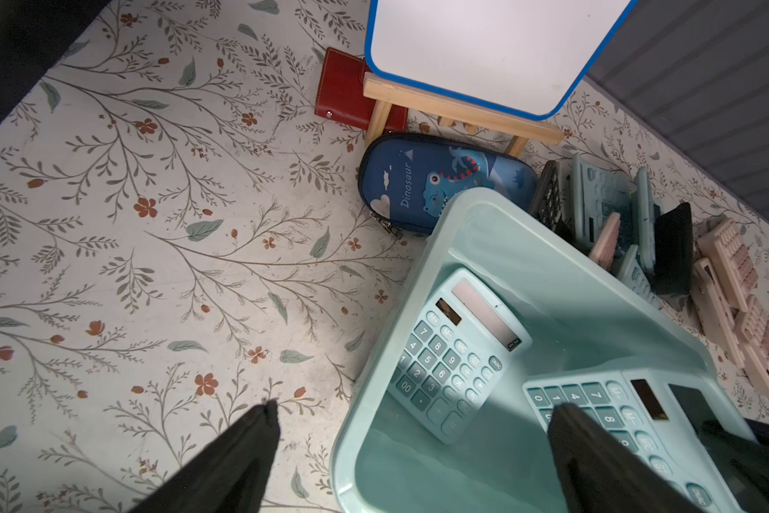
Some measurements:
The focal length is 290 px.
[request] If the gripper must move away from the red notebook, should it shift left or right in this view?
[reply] right
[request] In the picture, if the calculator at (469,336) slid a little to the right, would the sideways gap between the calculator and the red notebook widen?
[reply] yes
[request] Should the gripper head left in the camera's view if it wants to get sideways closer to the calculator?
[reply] no
